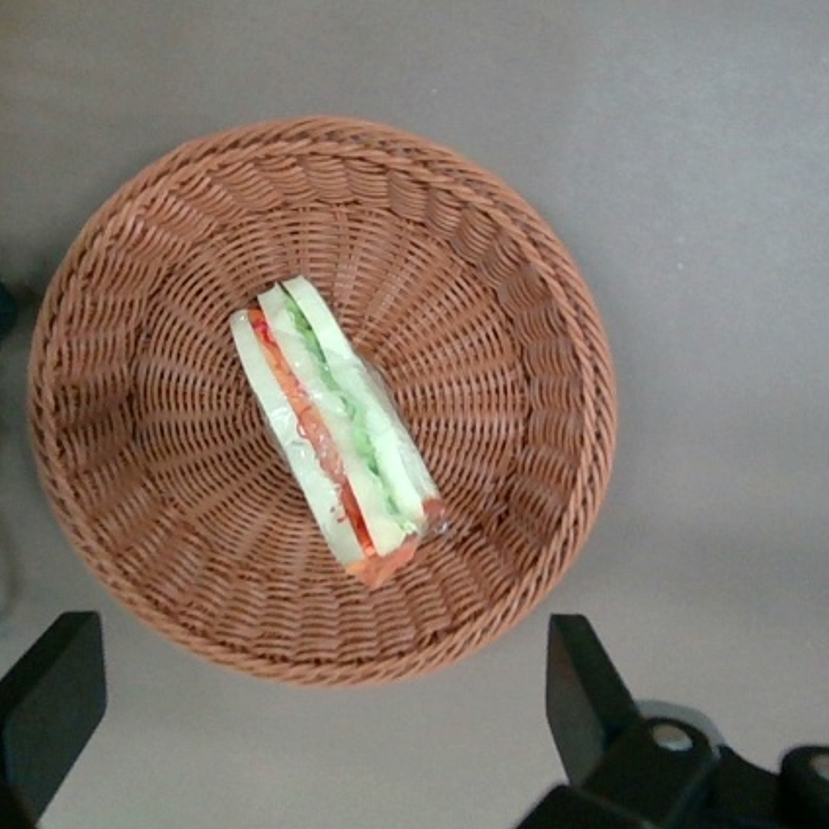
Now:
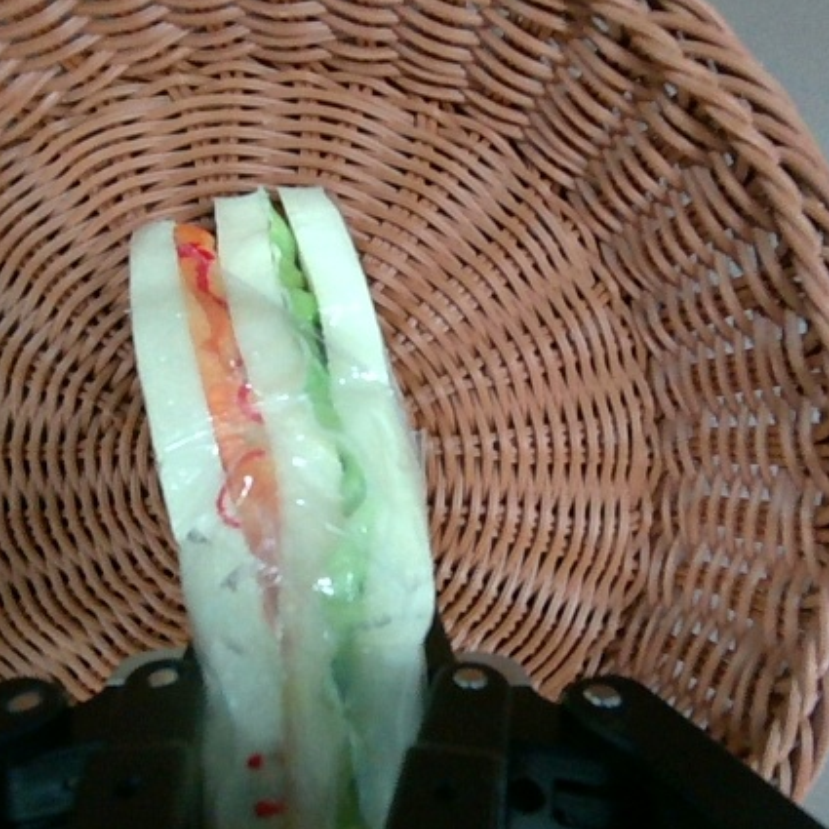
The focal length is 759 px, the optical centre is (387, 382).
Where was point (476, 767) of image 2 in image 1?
on the gripper
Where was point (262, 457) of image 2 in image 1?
[311, 409]
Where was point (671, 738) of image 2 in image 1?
on the gripper
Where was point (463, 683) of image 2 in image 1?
on the gripper
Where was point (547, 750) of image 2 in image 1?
on the gripper
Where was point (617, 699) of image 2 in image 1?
on the gripper
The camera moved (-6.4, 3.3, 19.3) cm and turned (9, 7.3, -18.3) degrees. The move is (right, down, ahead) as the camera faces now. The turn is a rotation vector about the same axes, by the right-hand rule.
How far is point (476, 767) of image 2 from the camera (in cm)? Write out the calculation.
Match in image 1: it moves with the camera, so can't triangulate
Depth ≈ 9.1 cm
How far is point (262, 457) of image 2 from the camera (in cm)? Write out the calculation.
Match in image 1: (311, 409)
Lens distortion: small
Corrected for the turn = (311, 409) rotated by (-9, -7.3, 18.3) degrees = (187, 488)
Shift in x = 187 − 262 = -75 px
Pixels from centre = 187 − 387 = -200 px
Depth = (focal length × move right − pixels from centre × move ahead) ÷ shift = (759 × (-6.4) − (-200) × 19.3) ÷ (-75) = (-4857.6 − (-3860)) ÷ (-75) = -997.6 ÷ (-75) = 13.3 cm
